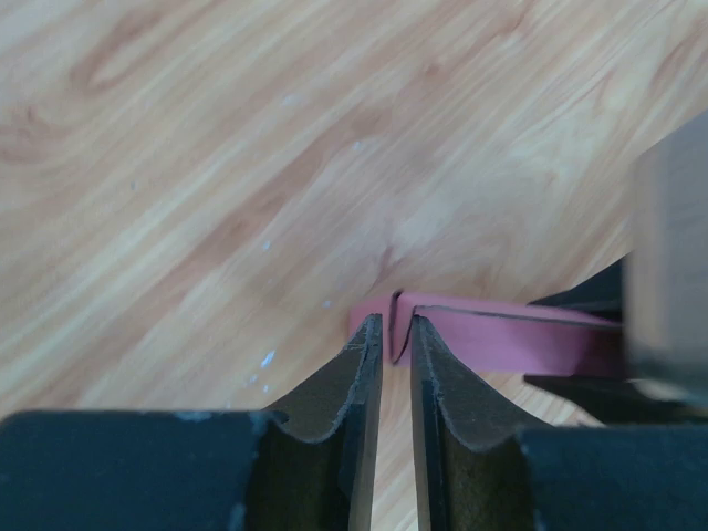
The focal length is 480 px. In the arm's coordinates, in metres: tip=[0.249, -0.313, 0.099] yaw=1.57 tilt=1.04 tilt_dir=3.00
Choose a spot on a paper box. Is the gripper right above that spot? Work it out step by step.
Paper box: at (520, 337)
Spot straight below the gripper: (351, 329)
Gap right in the picture ≈ 0.048 m
Gap up in the picture ≈ -0.003 m
Picture right, in the arm's axes = (cos(yaw), sin(yaw)) = (cos(1.57), sin(1.57)) = (0.001, 1.000)
Picture up, in the arm's axes = (-sin(yaw), cos(yaw)) = (-1.000, 0.001)
Move = gap right × picture right + gap up × picture up = 0.048 × (0.001, 1.000) + (-0.003) × (-1.000, 0.001) = (0.003, 0.048) m
Goal = tip + move = (0.249, -0.313) + (0.003, 0.048) = (0.252, -0.265) m
Distance to move = √(0.003² + 0.048²) = 0.048 m
Lined up (within 0.02 m)? 0.048 ≥ 0.02, so no
